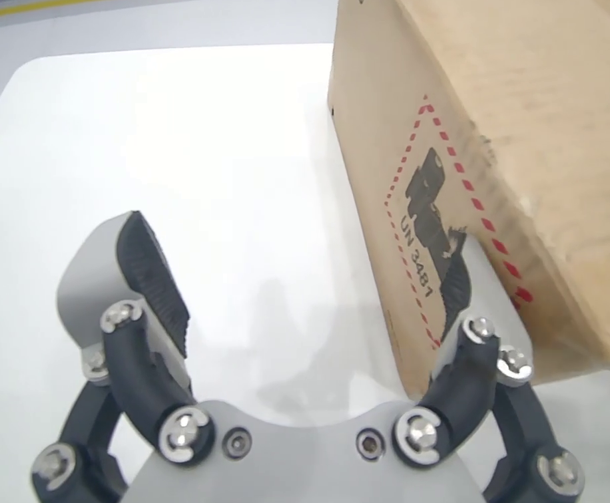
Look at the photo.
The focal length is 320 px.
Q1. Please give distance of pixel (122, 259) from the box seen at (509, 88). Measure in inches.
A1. 5.7 in.

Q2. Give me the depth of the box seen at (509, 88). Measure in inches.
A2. 4.4 in.

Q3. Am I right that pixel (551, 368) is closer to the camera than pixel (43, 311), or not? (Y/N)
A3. Y.

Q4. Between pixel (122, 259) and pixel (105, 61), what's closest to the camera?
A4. Pixel (122, 259).

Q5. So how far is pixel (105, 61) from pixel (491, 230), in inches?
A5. 18.2 in.

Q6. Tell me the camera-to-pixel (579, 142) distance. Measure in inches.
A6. 4.0 in.

